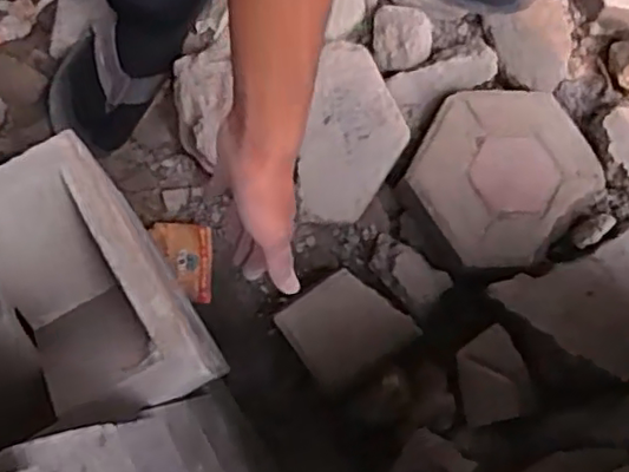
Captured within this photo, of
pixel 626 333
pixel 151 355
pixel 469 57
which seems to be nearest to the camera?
pixel 151 355

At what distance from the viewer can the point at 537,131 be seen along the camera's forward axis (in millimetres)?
784

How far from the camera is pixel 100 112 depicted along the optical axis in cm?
81.3

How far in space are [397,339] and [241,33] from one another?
0.421m

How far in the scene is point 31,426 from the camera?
494mm

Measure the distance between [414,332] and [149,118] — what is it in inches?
15.40

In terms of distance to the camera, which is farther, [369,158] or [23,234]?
[369,158]

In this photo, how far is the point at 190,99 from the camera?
2.518ft

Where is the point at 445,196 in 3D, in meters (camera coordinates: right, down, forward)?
(0.138, -0.042, 0.757)

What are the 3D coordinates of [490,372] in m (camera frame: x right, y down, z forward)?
(0.180, 0.140, 0.737)

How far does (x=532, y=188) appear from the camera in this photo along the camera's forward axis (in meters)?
0.766

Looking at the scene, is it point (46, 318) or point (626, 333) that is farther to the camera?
point (626, 333)

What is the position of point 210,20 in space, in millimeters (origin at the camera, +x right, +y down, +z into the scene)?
(-125, -259, 863)

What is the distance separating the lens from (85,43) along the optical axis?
0.831 meters

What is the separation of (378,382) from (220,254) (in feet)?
0.733

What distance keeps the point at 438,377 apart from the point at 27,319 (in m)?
0.423

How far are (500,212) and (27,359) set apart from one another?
486 mm

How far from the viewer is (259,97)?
0.442 meters

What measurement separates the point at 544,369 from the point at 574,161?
0.746 ft

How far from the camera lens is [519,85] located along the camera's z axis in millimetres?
822

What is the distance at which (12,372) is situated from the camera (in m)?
0.502

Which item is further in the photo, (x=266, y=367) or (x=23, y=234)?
(x=266, y=367)

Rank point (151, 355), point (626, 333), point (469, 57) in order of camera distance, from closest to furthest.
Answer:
point (151, 355) < point (626, 333) < point (469, 57)
